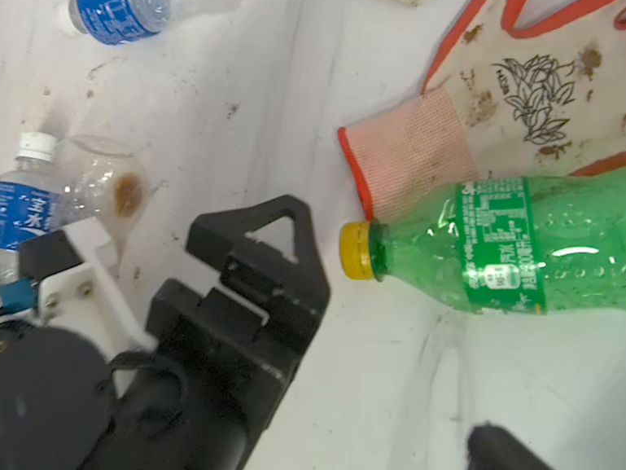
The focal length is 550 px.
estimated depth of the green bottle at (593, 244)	264 mm
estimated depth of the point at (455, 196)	286 mm
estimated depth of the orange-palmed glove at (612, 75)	298 mm
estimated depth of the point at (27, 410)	145 mm
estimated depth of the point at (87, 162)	423 mm
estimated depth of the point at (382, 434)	345 mm
